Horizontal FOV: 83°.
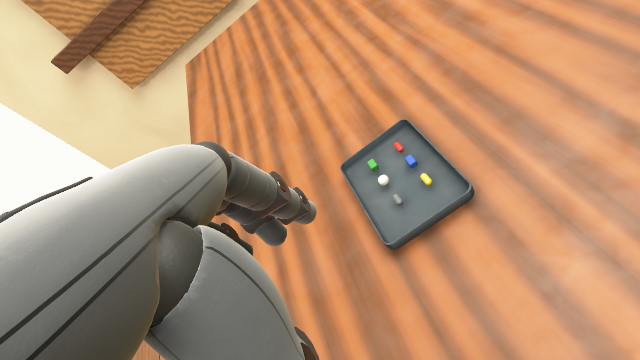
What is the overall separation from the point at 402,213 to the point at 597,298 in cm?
18.8

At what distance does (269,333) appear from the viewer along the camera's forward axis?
0.292 feet

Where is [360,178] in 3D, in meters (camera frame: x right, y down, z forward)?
(0.054, -0.002, 0.478)

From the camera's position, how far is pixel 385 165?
466 mm

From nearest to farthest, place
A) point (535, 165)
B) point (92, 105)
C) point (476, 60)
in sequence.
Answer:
1. point (535, 165)
2. point (476, 60)
3. point (92, 105)

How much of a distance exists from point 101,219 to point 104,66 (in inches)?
93.23

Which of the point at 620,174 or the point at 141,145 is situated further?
the point at 141,145

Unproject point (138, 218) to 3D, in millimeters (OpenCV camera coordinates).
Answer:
(-38, 8, 76)

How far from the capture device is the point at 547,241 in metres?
0.32

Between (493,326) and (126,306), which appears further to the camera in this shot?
(493,326)

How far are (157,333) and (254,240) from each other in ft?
1.50

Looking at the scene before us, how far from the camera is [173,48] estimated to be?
2078 mm

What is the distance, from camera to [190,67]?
114.2 cm

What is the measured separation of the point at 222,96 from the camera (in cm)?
88.0

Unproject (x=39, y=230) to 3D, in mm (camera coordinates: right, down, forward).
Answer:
(-49, 9, 62)

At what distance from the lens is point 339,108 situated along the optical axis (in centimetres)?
59.2

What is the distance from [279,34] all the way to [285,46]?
0.08m

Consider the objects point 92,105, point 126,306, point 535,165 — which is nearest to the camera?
point 126,306

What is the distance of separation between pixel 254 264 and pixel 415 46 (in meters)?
0.56

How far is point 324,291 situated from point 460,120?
0.26 meters

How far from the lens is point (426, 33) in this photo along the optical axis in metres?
0.57

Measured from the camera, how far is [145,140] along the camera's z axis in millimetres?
2451
